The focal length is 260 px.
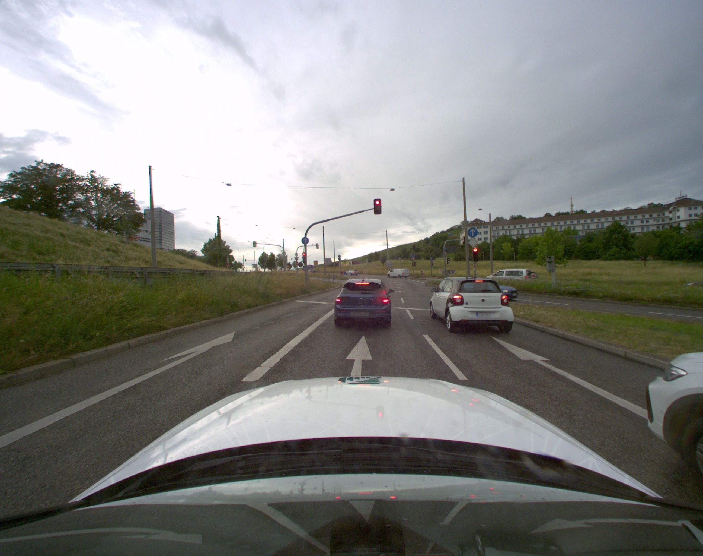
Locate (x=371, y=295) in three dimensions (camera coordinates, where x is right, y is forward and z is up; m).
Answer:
(0.44, 7.64, -0.54)

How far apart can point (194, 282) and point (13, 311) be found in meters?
5.97

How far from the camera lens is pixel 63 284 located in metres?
6.20

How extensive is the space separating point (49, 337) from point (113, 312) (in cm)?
154

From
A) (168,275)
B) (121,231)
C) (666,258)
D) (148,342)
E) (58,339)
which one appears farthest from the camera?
(666,258)

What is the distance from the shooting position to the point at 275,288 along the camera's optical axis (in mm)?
15341

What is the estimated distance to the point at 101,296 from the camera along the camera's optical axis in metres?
6.39

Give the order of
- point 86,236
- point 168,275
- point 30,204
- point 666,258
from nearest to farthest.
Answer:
point 168,275, point 86,236, point 30,204, point 666,258

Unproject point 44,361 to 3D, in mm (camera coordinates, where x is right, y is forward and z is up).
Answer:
(-5194, 4374, -1394)

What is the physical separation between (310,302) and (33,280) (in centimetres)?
994

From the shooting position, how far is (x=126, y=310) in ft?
21.9

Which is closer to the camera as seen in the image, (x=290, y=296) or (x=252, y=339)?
(x=252, y=339)

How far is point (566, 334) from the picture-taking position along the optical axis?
633 cm

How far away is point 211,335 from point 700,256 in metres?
85.4

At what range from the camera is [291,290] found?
17276 mm

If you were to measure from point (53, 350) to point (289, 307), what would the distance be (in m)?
8.31

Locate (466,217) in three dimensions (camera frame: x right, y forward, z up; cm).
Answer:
(1257, 2997, 667)

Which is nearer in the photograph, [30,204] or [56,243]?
[56,243]

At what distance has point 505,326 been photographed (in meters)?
7.01

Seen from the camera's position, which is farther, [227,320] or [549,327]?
[227,320]

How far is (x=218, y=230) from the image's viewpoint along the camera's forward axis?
48.9 metres

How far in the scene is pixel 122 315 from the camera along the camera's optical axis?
6580mm

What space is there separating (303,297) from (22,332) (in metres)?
12.9
